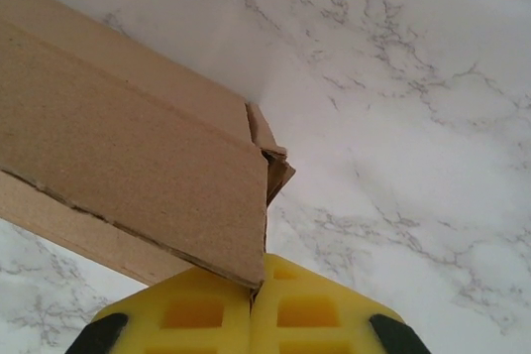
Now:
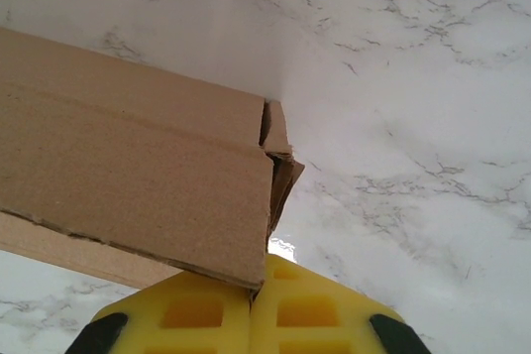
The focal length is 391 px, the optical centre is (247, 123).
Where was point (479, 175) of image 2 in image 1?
[433, 233]
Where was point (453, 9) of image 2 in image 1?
[436, 71]
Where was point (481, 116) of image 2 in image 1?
[445, 176]
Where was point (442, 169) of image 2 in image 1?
[399, 219]
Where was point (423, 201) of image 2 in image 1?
[376, 248]
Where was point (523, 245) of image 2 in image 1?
[461, 312]
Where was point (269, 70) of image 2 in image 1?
[257, 87]
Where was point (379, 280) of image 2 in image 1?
hidden
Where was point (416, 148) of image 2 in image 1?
[379, 193]
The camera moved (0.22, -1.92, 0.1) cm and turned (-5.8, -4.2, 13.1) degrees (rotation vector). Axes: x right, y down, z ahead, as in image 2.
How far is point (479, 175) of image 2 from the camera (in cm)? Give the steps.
Match in image 1: (433, 233)
Lens distortion: small
Corrected for the turn = (433, 233) rotated by (5.8, 4.2, -13.1) degrees = (482, 146)
Shift in y = 146 - 175 = -29 px
Pixels from centre = 146 - 123 = 23 px
Depth = (focal length * move down - pixels from centre * move ahead) / shift = (391 * (-1.92) - 23 * 0.1) / (-29) = (-750.72 - 2.3) / (-29) = -753.02 / (-29) = 26.0 cm
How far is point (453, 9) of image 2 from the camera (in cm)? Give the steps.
Match in image 1: (436, 71)
Lens distortion: small
Corrected for the turn = (436, 71) rotated by (5.8, 4.2, -13.1) degrees = (455, -20)
Shift in y = -20 - 9 = -29 px
Pixels from centre = -20 - 123 = -143 px
Depth = (focal length * move down - pixels from centre * move ahead) / shift = (391 * (-1.92) - (-143) * 0.1) / (-29) = (-750.72 - (-14.3)) / (-29) = -736.42 / (-29) = 25.4 cm
